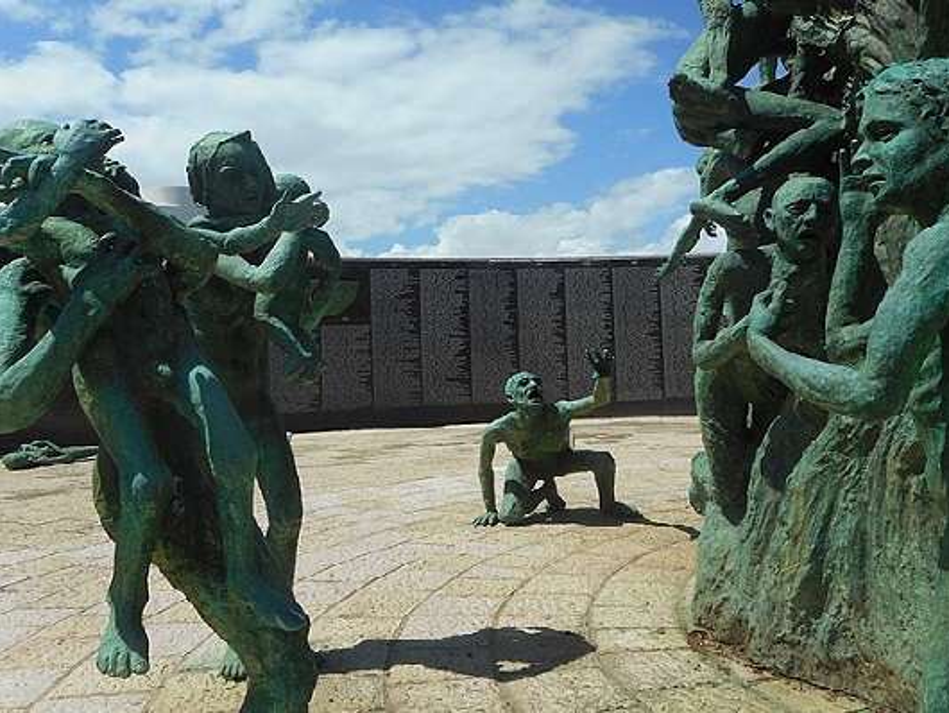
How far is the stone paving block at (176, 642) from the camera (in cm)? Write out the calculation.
Opposite edges: (149, 638), (212, 633)
Real size ≈ 29.3 cm
Apparent size = √((212 − 149)² + (638 − 633)²) = 63 px
Focal length ≈ 920 px
Distance from the camera = focal length × real size / apparent size = 920 × 29.3 / 63 = 427.9 cm
